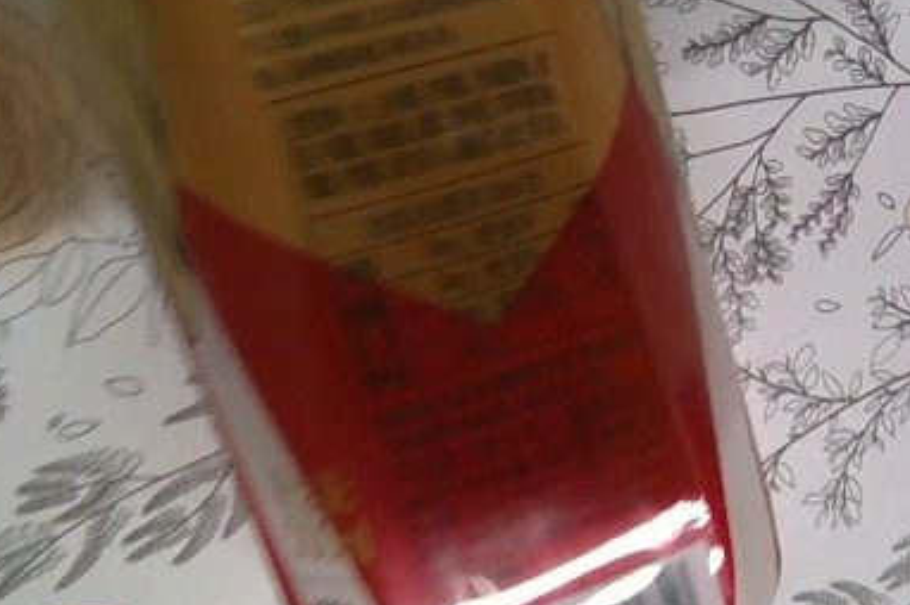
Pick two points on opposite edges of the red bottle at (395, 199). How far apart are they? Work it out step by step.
Actual size ≈ 6.0 cm
Endpoints: (166, 283), (663, 103)
Size in pixels = sqrt((663 - 166)^2 + (283 - 103)^2) = 529 px
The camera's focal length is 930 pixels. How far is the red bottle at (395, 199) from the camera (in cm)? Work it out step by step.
Depth = focal length * actual size / size in pixels = 930 * 6.0 / 529 = 10.5 cm
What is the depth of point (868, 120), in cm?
18.0
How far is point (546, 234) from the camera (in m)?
0.099
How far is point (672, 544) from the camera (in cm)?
11.2
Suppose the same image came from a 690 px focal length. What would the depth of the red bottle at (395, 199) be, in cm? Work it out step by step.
Depth = focal length * actual size / size in pixels = 690 * 6.0 / 529 = 7.8 cm
